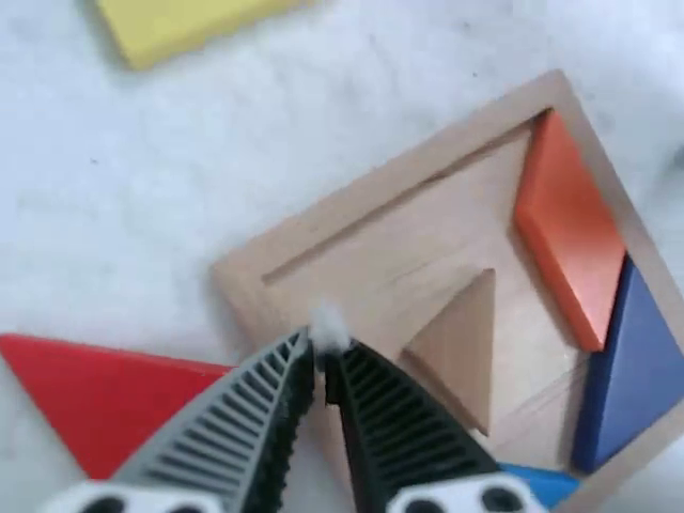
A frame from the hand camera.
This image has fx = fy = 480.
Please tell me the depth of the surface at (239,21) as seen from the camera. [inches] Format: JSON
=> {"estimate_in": 5.4}
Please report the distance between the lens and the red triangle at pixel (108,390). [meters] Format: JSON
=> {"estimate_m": 0.123}
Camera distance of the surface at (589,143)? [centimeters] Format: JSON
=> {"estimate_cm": 15.3}
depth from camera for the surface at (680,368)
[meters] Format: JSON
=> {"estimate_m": 0.154}
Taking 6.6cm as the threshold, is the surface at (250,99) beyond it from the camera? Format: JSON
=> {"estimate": true}
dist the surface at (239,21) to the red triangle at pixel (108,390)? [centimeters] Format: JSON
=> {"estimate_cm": 10.5}
